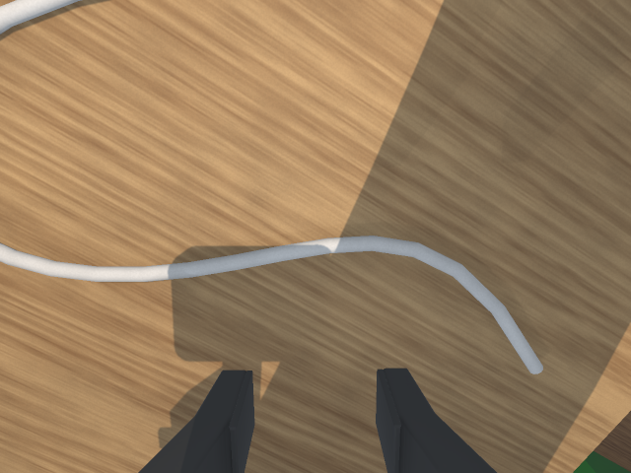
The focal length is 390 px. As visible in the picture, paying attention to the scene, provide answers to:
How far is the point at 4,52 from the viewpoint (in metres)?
0.155

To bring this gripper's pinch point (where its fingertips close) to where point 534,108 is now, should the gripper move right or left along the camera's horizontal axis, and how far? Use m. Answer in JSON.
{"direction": "right", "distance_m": 0.093}

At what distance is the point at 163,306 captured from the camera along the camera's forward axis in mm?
184

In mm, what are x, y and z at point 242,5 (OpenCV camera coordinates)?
(-29, -90, 153)

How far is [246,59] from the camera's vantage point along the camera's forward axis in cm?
15.8

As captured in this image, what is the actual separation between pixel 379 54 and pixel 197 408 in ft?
0.612

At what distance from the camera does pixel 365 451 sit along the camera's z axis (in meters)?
0.209

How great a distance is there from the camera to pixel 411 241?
0.177 meters

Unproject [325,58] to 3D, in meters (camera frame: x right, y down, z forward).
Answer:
(0.004, -0.072, 0.159)

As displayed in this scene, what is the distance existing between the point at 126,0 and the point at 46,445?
0.215m

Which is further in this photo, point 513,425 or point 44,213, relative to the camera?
point 513,425

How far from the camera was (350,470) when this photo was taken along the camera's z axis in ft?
0.696

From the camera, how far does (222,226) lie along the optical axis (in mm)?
175

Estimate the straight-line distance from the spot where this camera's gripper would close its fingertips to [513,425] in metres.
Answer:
0.144

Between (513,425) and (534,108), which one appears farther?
(513,425)

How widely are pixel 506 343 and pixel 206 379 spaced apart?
0.492 ft

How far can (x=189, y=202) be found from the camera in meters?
0.172

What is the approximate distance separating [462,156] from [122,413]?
20.6cm

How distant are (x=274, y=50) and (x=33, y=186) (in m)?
0.118

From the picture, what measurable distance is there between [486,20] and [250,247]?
136 millimetres

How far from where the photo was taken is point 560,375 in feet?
0.659

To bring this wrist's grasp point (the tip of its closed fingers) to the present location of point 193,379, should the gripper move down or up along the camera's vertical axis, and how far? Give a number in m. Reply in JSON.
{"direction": "down", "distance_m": 0.021}

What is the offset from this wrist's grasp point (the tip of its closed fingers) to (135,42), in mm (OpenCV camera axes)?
(-71, -127, 32)

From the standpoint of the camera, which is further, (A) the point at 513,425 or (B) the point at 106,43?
(A) the point at 513,425

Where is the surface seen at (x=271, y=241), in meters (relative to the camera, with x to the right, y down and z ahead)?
(-0.020, 0.002, 0.178)
